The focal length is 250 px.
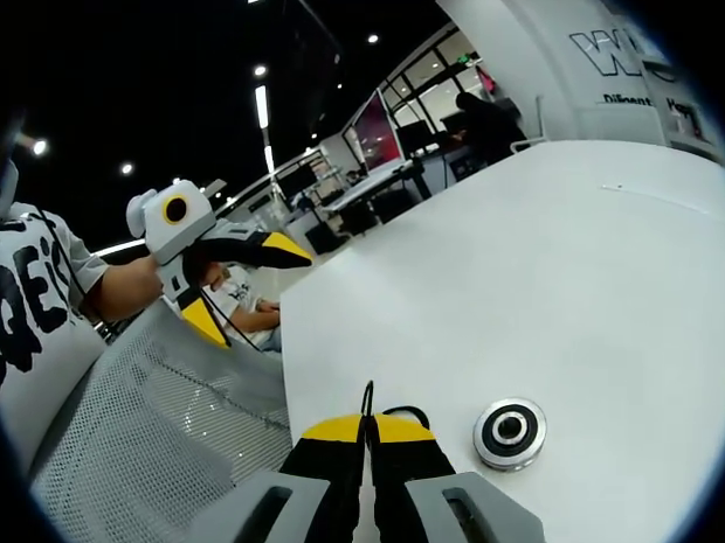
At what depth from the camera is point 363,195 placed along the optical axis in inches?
24.83

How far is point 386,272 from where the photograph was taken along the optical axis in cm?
37.8

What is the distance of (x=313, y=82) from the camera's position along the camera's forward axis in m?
2.513

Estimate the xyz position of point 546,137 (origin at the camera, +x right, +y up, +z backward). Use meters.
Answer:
(1.252, 0.968, -1.161)

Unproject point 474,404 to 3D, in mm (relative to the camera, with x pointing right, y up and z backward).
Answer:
(74, -87, -134)

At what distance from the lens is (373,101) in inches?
23.34

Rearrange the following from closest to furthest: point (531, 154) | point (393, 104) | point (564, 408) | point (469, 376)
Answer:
1. point (564, 408)
2. point (469, 376)
3. point (531, 154)
4. point (393, 104)

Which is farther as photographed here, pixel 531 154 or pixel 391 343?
pixel 531 154

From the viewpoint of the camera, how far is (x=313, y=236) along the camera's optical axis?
3415 millimetres

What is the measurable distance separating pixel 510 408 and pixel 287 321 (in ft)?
1.232

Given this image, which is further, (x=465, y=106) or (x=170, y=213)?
(x=465, y=106)

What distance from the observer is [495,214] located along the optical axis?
367 mm

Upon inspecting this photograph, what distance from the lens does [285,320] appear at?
1.368 feet

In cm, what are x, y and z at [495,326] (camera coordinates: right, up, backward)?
(11.1, -4.5, -18.2)

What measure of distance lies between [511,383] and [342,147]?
516.9cm

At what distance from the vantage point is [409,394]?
0.169m

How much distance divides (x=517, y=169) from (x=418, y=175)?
1.006ft

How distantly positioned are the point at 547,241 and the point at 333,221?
363.9 cm

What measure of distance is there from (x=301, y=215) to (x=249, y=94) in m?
1.937

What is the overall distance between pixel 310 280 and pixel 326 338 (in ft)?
0.843

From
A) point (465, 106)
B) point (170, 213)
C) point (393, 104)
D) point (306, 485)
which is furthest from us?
point (393, 104)

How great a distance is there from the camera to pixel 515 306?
0.614 ft

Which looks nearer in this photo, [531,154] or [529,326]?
[529,326]
